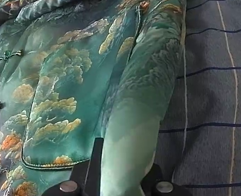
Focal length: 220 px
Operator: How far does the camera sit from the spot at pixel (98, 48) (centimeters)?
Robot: 20.9 centimeters
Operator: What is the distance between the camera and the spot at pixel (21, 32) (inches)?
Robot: 12.8 inches
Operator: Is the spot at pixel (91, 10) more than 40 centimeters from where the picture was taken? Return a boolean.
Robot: false
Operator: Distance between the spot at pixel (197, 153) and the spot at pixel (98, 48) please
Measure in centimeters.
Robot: 13.4 centimeters
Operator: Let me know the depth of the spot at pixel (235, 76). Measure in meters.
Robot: 0.179 meters
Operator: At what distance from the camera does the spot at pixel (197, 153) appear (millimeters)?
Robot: 160 millimeters
